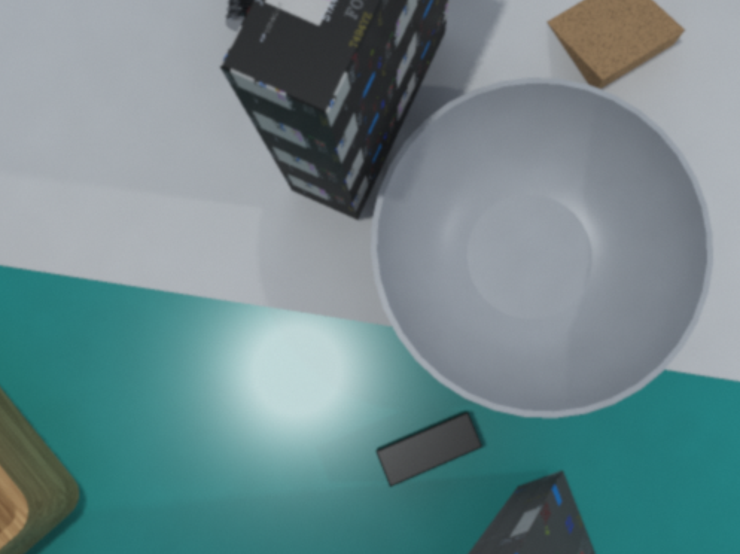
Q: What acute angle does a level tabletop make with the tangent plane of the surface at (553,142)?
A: 45 degrees
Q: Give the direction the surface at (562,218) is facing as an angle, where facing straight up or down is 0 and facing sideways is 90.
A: 0 degrees
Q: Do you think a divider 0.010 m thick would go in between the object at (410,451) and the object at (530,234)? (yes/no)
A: Yes
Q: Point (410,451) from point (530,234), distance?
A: 0.135 m
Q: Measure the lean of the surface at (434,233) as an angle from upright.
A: 54 degrees
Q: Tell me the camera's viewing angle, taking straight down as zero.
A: 6 degrees
